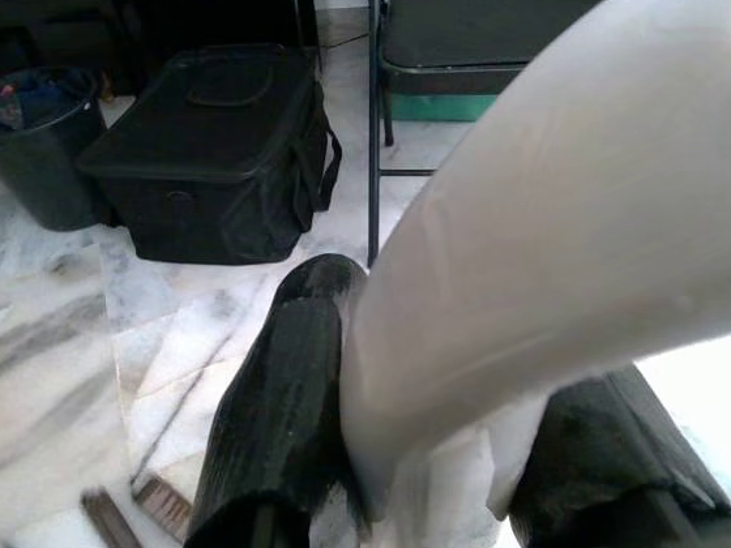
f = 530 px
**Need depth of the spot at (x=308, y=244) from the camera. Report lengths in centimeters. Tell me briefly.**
I'd estimate 101 centimeters.

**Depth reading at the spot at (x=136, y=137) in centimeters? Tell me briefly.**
Depth: 91 centimeters.

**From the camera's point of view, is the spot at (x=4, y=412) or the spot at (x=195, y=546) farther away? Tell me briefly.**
It would be the spot at (x=4, y=412).

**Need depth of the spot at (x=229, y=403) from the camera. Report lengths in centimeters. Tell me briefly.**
It's about 7 centimeters away.

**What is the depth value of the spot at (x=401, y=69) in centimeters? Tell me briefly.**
Depth: 73 centimeters.

